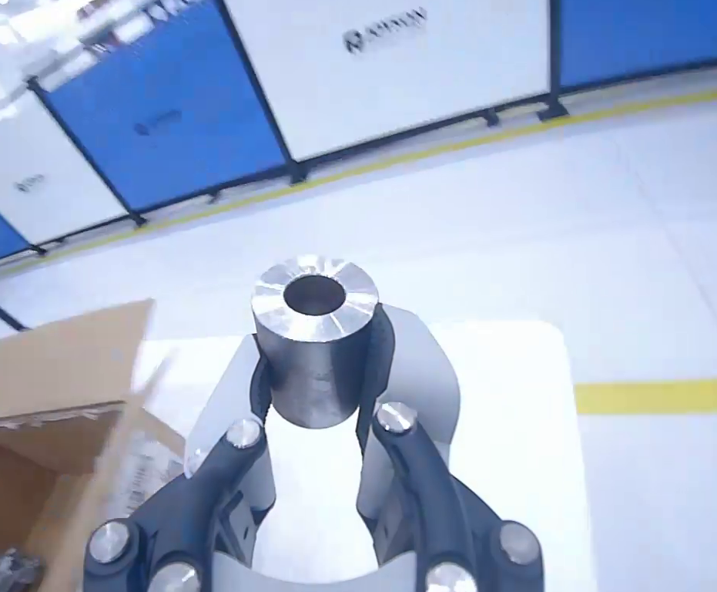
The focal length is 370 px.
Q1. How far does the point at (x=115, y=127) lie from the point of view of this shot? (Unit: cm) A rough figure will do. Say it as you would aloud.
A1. Two hundred forty-eight centimetres

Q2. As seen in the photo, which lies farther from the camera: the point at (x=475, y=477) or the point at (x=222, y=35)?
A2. The point at (x=222, y=35)

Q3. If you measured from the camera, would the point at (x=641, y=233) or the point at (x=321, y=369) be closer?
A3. The point at (x=321, y=369)

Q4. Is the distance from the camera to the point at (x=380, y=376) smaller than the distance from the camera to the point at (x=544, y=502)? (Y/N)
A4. Y

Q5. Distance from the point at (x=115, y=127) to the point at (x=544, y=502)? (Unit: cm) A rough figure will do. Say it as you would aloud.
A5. Three hundred fourteen centimetres

